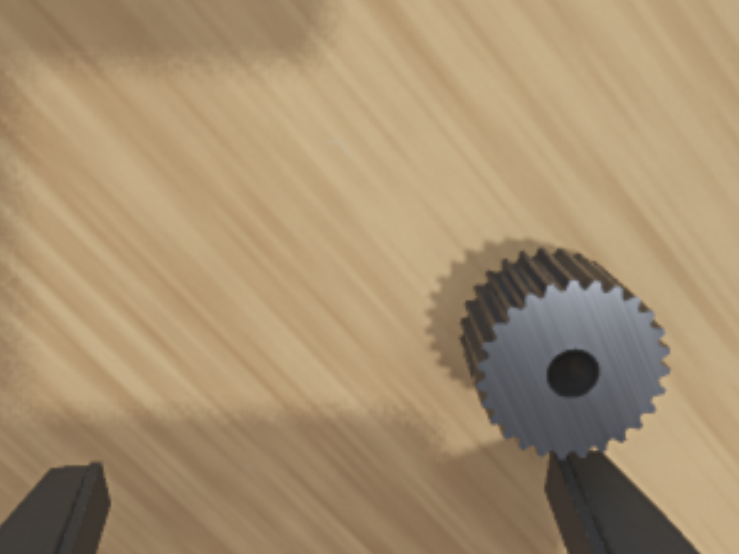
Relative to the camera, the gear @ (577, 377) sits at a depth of 4.6 inches.
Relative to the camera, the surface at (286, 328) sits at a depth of 5.2 inches.
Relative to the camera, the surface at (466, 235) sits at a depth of 5.0 inches.
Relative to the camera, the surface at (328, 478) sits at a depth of 5.4 inches.
